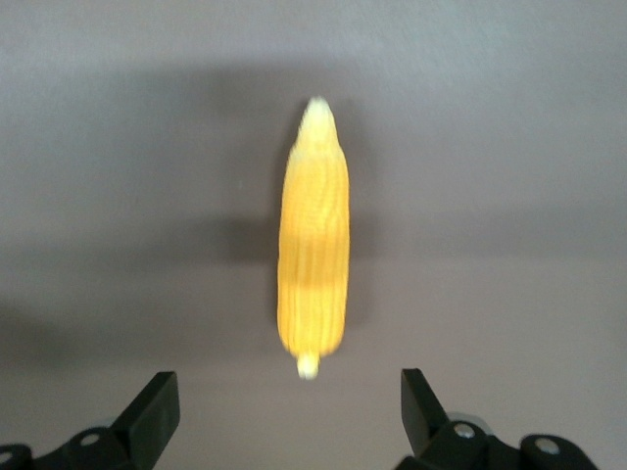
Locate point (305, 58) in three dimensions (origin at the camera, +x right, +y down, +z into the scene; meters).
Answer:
(-0.007, -0.112, 0.238)

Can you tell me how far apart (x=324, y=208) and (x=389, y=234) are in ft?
0.224

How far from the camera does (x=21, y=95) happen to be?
0.254 metres

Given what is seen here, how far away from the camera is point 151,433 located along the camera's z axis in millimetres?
125

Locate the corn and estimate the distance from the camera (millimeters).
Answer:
(313, 255), 249 millimeters

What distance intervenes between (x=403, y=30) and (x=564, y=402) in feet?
1.137

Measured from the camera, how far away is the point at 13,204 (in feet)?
0.942

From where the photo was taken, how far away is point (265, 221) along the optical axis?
0.933 feet

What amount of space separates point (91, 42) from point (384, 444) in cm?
41.5

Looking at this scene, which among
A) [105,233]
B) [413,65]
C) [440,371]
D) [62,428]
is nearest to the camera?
[413,65]

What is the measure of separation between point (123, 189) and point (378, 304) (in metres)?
0.215

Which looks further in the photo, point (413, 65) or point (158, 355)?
point (158, 355)

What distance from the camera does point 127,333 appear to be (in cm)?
33.3

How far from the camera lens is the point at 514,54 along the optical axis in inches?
9.09

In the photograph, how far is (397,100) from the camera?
9.65 inches

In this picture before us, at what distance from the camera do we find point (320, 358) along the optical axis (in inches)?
13.18

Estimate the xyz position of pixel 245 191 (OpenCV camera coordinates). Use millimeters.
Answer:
(-51, -33, 275)

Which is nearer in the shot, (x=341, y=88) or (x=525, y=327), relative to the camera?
(x=341, y=88)
